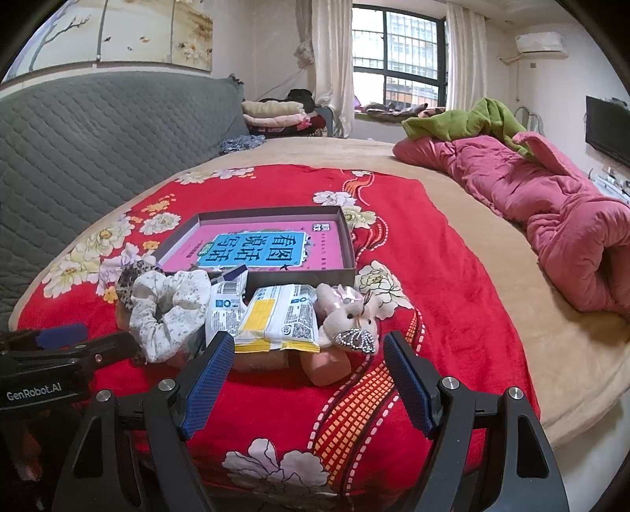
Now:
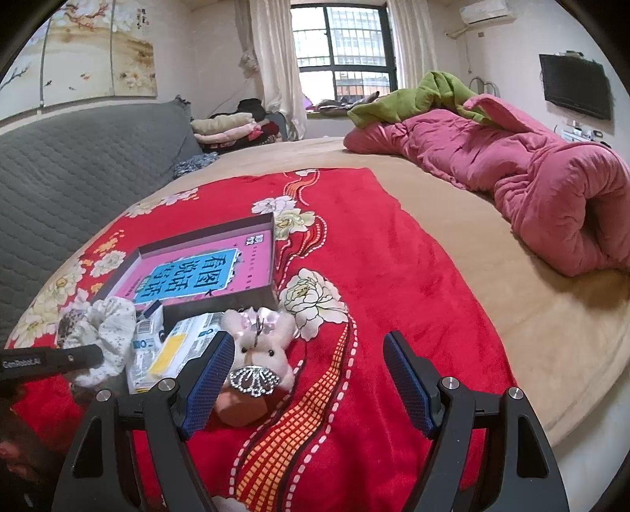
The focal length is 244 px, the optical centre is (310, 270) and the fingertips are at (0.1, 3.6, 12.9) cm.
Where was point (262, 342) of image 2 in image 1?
[366, 311]
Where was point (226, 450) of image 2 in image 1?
[310, 406]
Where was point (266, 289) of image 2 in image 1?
[345, 272]
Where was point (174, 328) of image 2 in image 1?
[257, 294]
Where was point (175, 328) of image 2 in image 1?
[257, 293]
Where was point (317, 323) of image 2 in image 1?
[392, 306]
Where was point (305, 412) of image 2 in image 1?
[381, 376]
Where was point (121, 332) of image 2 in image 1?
[197, 291]
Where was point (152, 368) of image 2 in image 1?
[243, 326]
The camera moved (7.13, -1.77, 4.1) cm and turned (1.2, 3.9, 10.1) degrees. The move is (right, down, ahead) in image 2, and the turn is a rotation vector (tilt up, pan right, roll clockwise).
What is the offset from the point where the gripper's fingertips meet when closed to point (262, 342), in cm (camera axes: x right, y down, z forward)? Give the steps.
Same point in image 1: (366, 311)
Lens distortion: small
Corrected for the turn = (366, 311) rotated by (-1.2, -3.9, -10.1) degrees = (356, 307)
Disparity in x = 356 − 262 = 94 px
Pixels from centre = 356 − 310 = 46 px
Depth = (focal length × move right − pixels from centre × move ahead) ÷ disparity = (244 × 7.13 − 46 × 4.1) ÷ 94 = (1739.72 − 188.6) ÷ 94 = 1551.12 ÷ 94 = 16.5 cm
Right of the camera ≈ -3.4 cm
Down from the camera ≈ 5.2 cm
From the fingertips = (right, down, depth) − fingertips = (-3.4, 5.2, 16.5) − (0.1, 3.6, 12.9) = (-3.5, 1.6, 3.6) cm
Between the fingers? no
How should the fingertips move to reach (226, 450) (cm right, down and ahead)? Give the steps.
Same point in image 1: (310, 406)
Lens distortion: too large to triangulate
Depth by eye ≈ 13.8 cm
Right of the camera ≈ -6.3 cm
Down from the camera ≈ 13.5 cm
From the fingertips = (right, down, depth) − fingertips = (-6.3, 13.5, 13.8) − (0.1, 3.6, 12.9) = (-6.4, 9.9, 0.9) cm
Between the fingers? no
